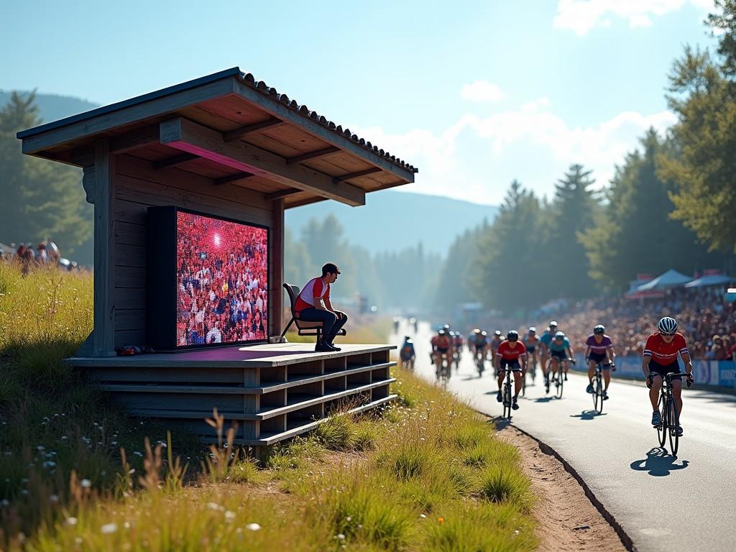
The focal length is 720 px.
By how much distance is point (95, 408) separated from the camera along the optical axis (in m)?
8.48

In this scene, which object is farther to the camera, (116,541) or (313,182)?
(313,182)

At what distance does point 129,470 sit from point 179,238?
216 inches

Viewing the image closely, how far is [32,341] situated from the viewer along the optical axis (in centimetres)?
1007

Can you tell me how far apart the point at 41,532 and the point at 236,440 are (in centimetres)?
412

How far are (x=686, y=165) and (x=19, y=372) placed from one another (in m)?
41.8

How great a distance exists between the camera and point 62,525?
4.39 metres

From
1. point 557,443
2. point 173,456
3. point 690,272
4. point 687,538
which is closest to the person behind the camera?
point 687,538

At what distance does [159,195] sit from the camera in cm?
1133

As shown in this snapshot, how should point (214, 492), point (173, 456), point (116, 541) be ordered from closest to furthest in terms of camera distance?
point (116, 541) → point (214, 492) → point (173, 456)

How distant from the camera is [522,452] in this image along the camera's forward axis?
465 inches

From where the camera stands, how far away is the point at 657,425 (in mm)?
11070

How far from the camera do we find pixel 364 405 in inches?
464

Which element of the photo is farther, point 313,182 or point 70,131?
point 313,182

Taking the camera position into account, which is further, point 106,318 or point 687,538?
point 106,318

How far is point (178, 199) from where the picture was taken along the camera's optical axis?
11.9 metres

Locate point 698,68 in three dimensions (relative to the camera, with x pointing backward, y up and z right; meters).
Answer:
(-38.34, 11.02, 17.55)

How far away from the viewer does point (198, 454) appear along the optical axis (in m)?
7.85

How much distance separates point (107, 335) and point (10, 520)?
17.6 feet

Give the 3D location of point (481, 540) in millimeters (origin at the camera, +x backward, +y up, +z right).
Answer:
(-5633, -2062, 884)

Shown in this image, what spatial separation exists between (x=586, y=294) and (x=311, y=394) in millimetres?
71996

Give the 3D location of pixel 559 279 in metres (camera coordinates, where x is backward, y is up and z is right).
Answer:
(-79.69, -0.44, 21.15)

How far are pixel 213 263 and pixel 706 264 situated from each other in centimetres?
5030
